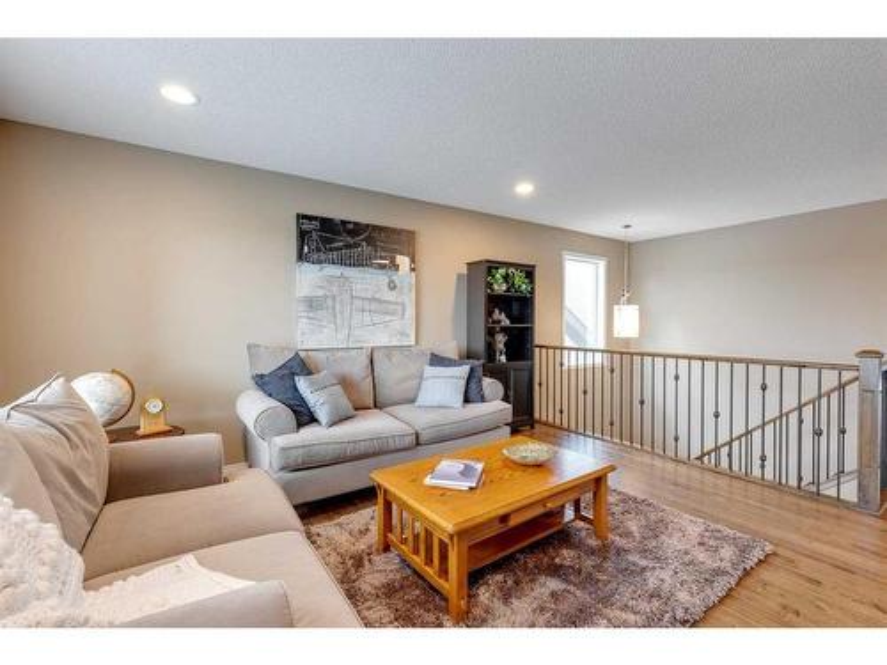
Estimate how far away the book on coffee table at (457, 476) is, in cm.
177.0
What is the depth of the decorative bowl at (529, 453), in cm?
197.2
